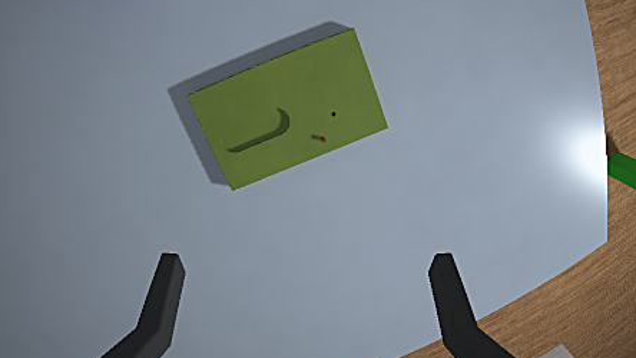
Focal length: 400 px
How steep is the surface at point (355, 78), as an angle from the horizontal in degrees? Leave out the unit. 0
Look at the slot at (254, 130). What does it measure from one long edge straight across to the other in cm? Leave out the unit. 3
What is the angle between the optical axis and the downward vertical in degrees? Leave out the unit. 23
